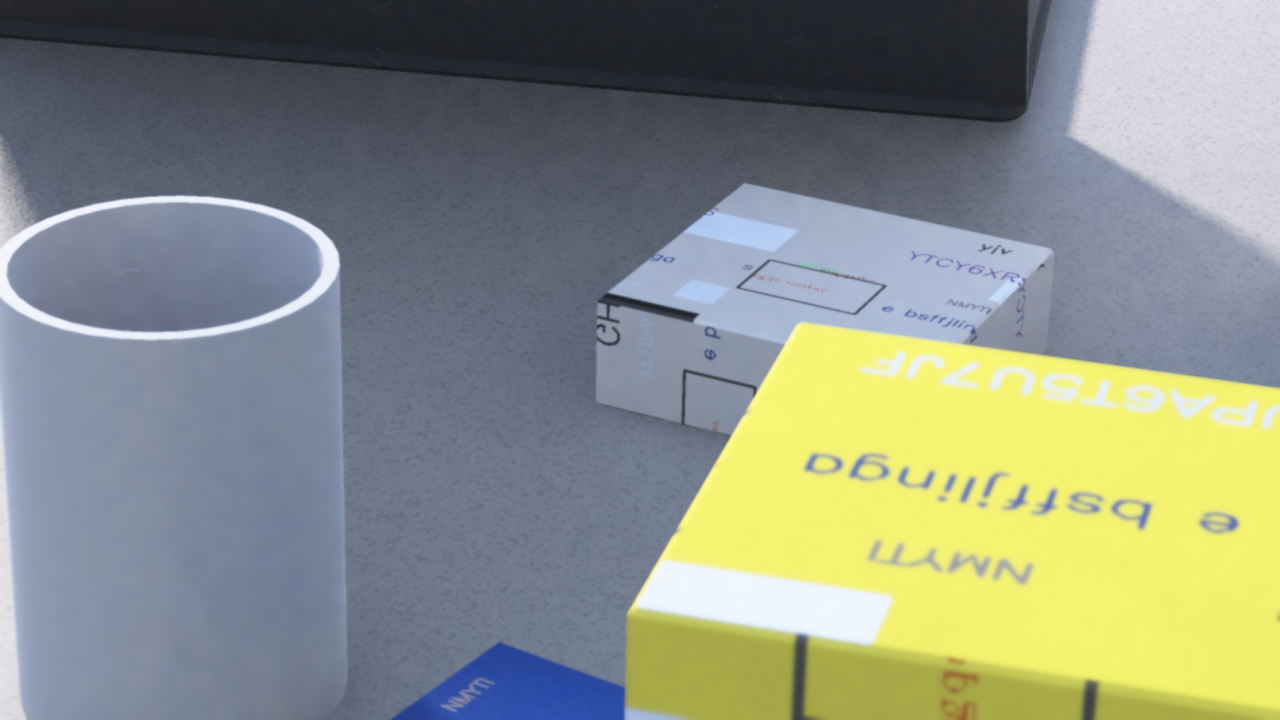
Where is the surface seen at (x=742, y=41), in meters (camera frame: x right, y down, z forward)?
(0.030, -0.092, 1.024)

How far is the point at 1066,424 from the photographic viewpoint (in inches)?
15.90

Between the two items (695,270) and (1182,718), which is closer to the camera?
(1182,718)

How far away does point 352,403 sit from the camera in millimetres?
863

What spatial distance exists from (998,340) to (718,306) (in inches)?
2.72

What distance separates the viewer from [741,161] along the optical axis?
3.295 feet

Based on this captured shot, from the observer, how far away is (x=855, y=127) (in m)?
1.029

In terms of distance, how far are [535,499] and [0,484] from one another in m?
0.124

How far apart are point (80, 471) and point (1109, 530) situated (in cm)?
34.6

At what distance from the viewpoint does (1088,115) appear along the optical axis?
104.1 centimetres

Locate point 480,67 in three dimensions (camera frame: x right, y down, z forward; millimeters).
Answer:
(-47, -87, 1054)

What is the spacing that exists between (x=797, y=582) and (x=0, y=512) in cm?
46.9

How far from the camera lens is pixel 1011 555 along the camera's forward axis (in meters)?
0.376

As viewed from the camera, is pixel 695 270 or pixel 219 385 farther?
pixel 695 270

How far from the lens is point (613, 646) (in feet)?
2.497

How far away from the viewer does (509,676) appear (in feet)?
2.376

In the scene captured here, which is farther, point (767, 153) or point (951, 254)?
point (767, 153)

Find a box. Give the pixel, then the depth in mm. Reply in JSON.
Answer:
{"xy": [789, 273], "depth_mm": 867}
